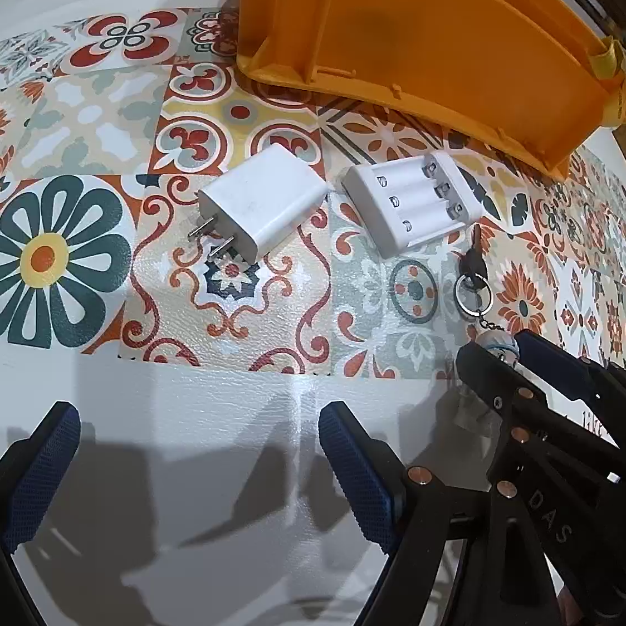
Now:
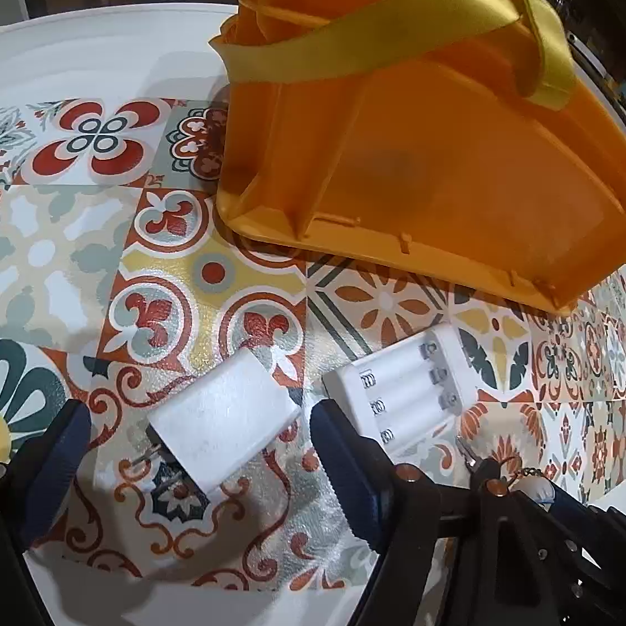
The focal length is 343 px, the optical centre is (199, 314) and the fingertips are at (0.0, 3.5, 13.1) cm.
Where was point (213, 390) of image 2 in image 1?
[253, 165]
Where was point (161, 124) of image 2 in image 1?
[180, 24]
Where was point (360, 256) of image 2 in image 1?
[358, 96]
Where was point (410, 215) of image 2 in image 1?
[397, 70]
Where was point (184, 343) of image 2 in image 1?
[222, 157]
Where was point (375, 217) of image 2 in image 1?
[367, 71]
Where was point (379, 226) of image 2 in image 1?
[372, 79]
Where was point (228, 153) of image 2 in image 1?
[242, 30]
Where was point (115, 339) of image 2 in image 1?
[163, 159]
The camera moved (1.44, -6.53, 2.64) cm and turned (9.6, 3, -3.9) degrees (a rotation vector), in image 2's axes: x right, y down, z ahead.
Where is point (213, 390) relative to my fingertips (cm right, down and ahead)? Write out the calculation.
Same point in image 1: (253, 165)
Lens distortion: too large to triangulate
Estimated depth: about 12.0 cm
Right of the camera = (x - centre x) * depth / focal length = (213 - 199) * 12.0 / 343 = 0.5 cm
Down from the camera = (y - centre y) * depth / focal length = (390 - 314) * 12.0 / 343 = 2.7 cm
Offset = (right, down, depth) - fingertips = (0.5, 2.7, 12.0) - (0.0, 3.5, 13.1) = (0.5, -0.8, -1.1) cm
Between the fingers? maybe
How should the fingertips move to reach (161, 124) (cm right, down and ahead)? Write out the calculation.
Same point in image 1: (180, 24)
Lens distortion: too large to triangulate
Estimated depth: about 21.0 cm
Right of the camera: about -2.6 cm
Down from the camera: about -13.1 cm
Offset = (right, down, depth) - fingertips = (-2.6, -13.1, 21.0) - (0.0, 3.5, 13.1) = (-2.6, -16.6, 7.9) cm
Between the fingers? no
